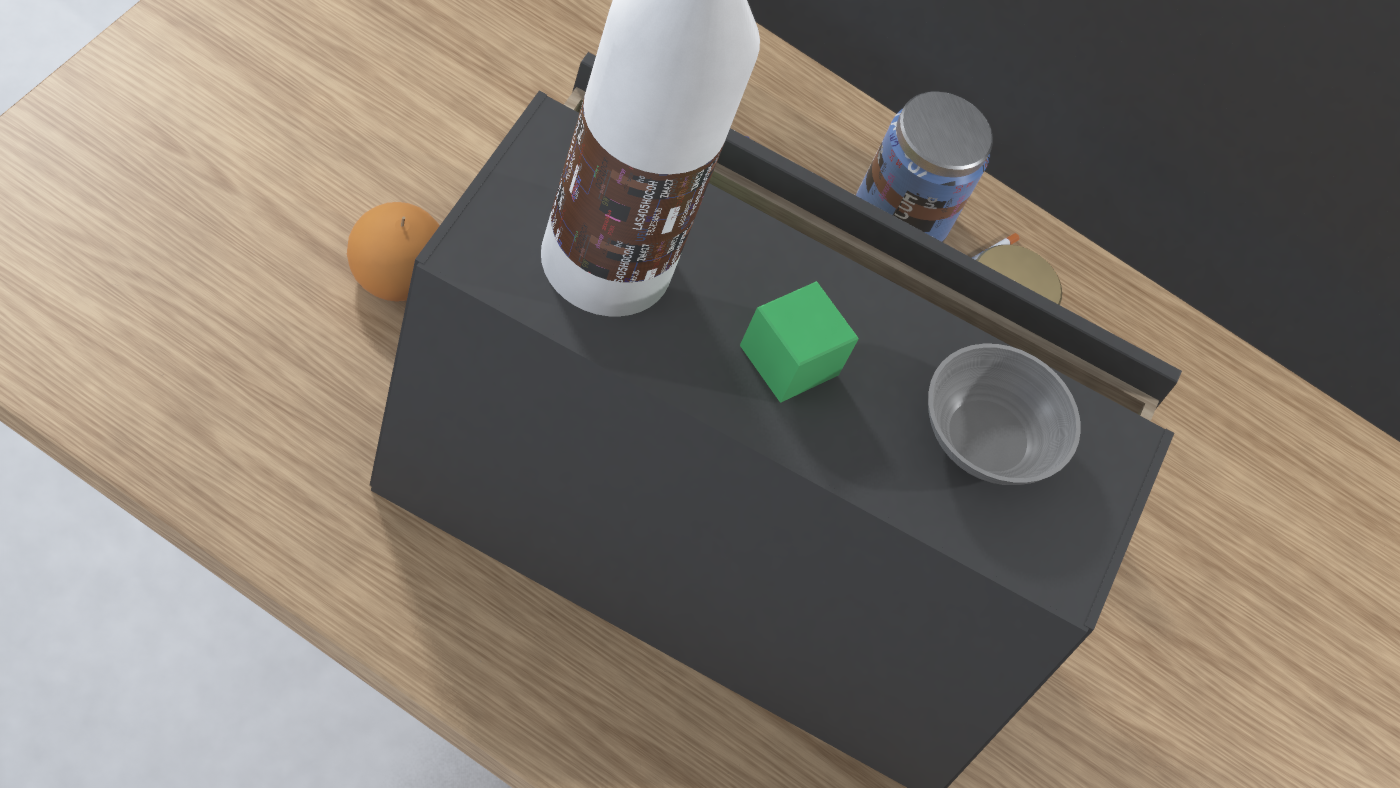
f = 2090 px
Prompt: What depth would a depth sensor at the camera report for the jar seen at column 929, row 162 (centimeters)? Return JSON.
Response: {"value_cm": 172}

Prompt: Estimate the distance between the camera and the block seen at column 798, row 341. In centimeters, please. Return JSON.
Response: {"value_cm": 132}

Prompt: How far is the bowl seen at column 1003, row 414 away from the block seen at column 798, row 341 (centimeters)? Return JSON.
Response: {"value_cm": 16}

